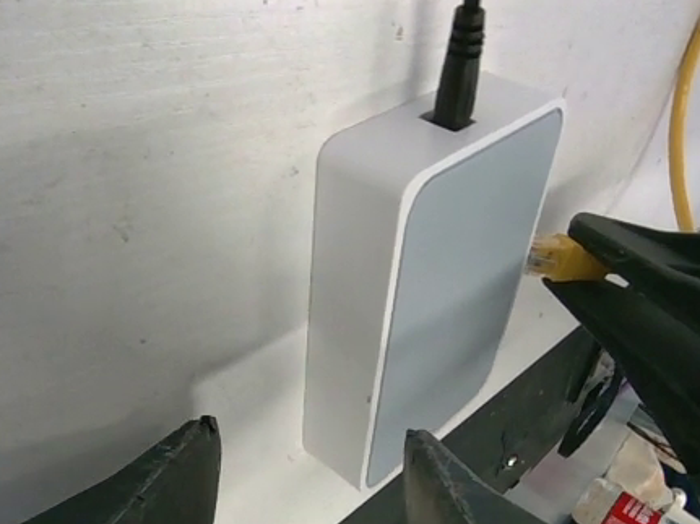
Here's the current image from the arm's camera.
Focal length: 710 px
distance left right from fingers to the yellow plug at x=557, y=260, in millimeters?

Just about 75mm to the right.

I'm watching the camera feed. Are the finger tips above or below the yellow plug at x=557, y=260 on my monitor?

The finger tips appear below the yellow plug at x=557, y=260 in the photo.

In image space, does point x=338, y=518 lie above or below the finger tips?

In the picture, point x=338, y=518 is below the finger tips.

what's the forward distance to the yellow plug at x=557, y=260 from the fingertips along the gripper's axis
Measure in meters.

About 0.082m.

